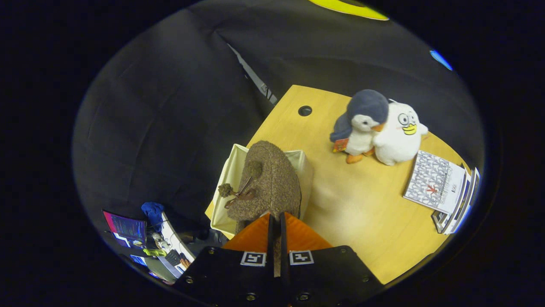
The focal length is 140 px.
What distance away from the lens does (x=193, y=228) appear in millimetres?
1094

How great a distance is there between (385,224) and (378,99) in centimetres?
38.2

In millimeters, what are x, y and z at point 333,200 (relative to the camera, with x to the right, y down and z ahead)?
(179, 155, 362)

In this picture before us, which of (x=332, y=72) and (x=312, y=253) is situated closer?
(x=312, y=253)

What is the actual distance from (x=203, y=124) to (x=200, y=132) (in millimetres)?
57

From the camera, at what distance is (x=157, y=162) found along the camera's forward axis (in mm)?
616

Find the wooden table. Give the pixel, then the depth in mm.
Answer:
(363, 205), 317 mm

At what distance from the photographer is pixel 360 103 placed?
21.6 centimetres

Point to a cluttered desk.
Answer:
[157,244]

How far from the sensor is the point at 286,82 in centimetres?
68.1

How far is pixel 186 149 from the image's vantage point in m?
0.748

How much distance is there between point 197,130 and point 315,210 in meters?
0.765

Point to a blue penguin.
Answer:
[361,124]

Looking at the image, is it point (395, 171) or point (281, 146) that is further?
point (281, 146)

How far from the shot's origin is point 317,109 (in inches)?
20.08

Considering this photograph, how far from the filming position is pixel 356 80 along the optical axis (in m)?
0.406

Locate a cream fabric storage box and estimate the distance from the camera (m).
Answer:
[232,167], 0.360 m

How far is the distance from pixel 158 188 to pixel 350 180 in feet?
3.440

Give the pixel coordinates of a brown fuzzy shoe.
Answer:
(268, 179)

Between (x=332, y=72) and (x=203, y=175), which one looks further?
(x=203, y=175)

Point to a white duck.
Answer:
(400, 134)

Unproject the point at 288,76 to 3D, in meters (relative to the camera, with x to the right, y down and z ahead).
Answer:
(0.077, -0.452, 0.616)

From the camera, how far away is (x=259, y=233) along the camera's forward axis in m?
0.097
